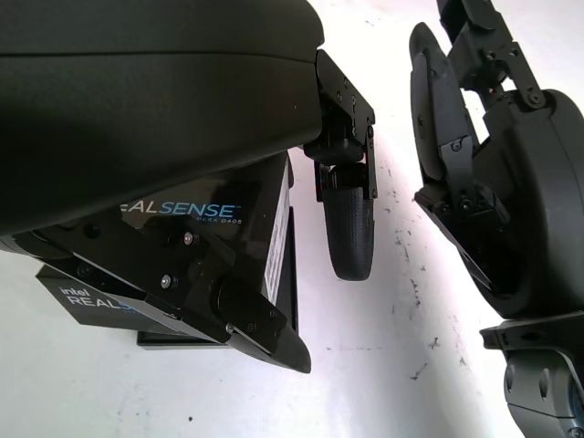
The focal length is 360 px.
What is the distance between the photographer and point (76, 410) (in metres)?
0.19

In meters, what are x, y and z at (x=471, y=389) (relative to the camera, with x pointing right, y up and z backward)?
(0.125, -0.120, -0.246)

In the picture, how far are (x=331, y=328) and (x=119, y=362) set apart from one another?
133 mm

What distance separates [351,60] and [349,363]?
28.3cm

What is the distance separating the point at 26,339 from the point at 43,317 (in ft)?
0.05

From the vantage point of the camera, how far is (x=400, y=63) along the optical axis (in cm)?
37.2

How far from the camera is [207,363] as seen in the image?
215 mm

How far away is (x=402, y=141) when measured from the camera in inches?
12.90

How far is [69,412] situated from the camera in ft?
0.63

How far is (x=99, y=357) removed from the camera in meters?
0.21

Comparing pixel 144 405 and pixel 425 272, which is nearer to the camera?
pixel 144 405

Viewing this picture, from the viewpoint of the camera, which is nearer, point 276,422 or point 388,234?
point 276,422

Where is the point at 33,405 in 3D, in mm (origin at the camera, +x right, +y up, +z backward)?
(-138, -102, -191)

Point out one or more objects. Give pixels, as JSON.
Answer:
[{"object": "black lid", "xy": [215, 228]}]

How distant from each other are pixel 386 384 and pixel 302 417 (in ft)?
0.20

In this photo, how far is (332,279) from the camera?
25.9 cm

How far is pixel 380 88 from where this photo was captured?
1.150 feet
